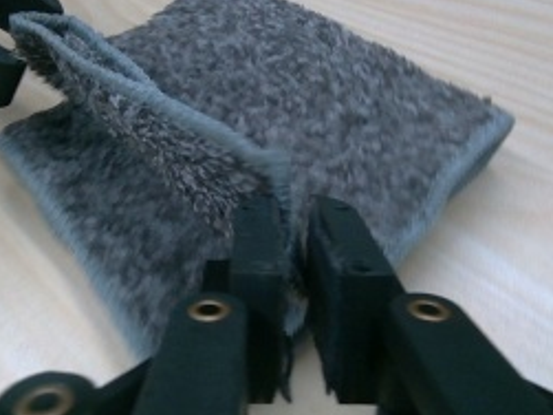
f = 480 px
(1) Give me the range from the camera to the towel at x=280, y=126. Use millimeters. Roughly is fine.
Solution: 160
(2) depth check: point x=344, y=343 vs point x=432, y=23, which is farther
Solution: point x=432, y=23
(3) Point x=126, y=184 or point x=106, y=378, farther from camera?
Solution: point x=126, y=184
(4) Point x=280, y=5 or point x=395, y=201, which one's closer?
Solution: point x=395, y=201
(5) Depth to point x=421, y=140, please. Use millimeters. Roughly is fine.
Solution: 148
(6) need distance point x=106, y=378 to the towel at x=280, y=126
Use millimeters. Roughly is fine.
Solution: 95
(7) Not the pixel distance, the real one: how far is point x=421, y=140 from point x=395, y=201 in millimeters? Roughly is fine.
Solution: 24
